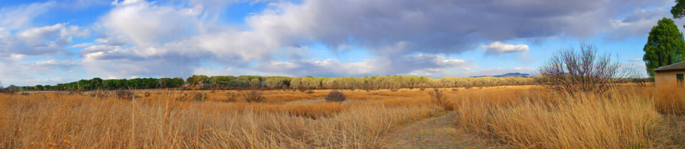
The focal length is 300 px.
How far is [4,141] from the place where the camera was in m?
3.90

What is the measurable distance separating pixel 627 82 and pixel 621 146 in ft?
30.8

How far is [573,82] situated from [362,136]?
8.51 meters

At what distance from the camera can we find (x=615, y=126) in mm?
5289

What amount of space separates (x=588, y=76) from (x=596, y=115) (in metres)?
6.06

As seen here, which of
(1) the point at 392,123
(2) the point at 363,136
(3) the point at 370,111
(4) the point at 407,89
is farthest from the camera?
(4) the point at 407,89

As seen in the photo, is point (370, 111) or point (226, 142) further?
point (370, 111)

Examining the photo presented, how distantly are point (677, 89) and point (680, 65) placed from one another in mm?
7857

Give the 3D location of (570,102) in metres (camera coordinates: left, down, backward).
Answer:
(-4.72, 0.57, -6.32)

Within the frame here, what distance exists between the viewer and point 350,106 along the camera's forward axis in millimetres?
14680

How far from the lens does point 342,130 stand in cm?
558

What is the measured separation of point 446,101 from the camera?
588 inches

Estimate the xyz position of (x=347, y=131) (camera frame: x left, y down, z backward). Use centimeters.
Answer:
(-10, 118, -626)

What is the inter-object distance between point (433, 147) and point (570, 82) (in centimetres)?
741

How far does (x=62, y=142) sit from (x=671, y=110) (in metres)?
13.2

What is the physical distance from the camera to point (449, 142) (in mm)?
6004

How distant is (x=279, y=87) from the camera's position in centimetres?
7250

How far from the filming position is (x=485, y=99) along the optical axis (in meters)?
14.2

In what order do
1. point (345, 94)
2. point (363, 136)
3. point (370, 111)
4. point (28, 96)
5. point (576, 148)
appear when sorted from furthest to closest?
point (345, 94) → point (28, 96) → point (370, 111) → point (363, 136) → point (576, 148)

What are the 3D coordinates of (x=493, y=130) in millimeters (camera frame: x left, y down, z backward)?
(-3092, 1145, -6227)

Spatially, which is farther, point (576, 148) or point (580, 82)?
point (580, 82)

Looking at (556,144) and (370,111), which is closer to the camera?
(556,144)

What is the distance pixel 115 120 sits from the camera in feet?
15.8
